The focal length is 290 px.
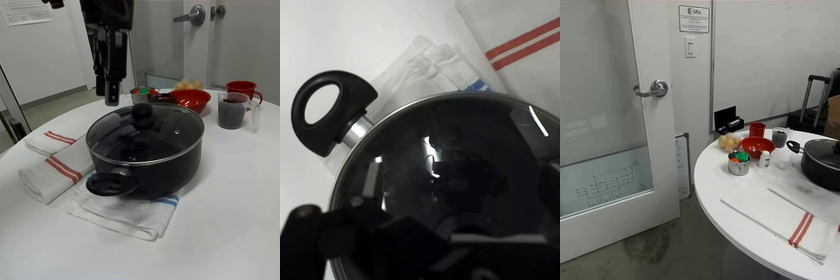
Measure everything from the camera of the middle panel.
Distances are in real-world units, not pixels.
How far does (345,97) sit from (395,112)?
4.7 centimetres

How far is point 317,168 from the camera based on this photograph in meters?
0.369

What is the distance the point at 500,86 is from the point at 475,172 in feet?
0.475

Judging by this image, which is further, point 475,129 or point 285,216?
point 285,216

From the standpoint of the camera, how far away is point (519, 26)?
0.332 m

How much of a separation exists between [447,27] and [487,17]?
47 mm

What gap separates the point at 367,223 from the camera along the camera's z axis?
102 mm

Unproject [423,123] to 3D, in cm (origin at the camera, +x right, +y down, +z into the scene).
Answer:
(0.3, -1.4, 24.5)

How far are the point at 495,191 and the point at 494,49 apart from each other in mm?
179

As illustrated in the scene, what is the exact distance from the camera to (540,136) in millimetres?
237

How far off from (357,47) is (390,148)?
16.8cm

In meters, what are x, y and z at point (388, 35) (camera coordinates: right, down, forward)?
(-0.038, -0.128, 0.348)

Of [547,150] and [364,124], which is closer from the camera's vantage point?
[547,150]

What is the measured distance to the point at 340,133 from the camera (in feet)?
0.852

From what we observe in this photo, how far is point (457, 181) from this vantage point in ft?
0.778

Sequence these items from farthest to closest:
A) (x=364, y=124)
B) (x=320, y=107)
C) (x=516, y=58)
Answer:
1. (x=320, y=107)
2. (x=516, y=58)
3. (x=364, y=124)

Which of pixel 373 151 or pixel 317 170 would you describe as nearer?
pixel 373 151

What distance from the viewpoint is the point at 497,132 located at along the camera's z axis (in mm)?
240

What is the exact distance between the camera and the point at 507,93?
33.8 cm

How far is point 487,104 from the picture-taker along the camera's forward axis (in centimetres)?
24.0

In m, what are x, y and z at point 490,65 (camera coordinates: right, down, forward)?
(0.083, -0.088, 0.338)

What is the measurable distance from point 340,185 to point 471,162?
121 millimetres

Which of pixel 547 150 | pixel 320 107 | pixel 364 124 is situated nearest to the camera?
pixel 547 150
